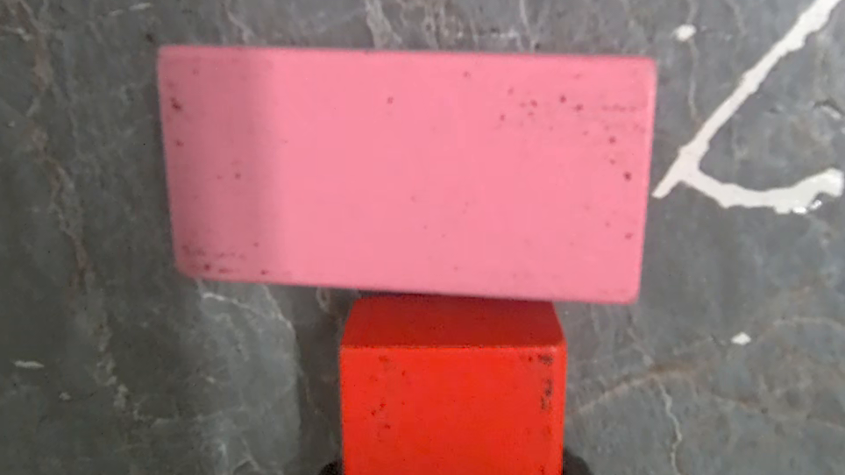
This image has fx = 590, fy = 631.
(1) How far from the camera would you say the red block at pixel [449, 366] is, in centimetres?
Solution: I'd estimate 7.4 centimetres.
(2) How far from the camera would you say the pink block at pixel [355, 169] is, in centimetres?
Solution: I'd estimate 7.3 centimetres.
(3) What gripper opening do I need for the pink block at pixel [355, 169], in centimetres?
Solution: Close to 2.8 centimetres.
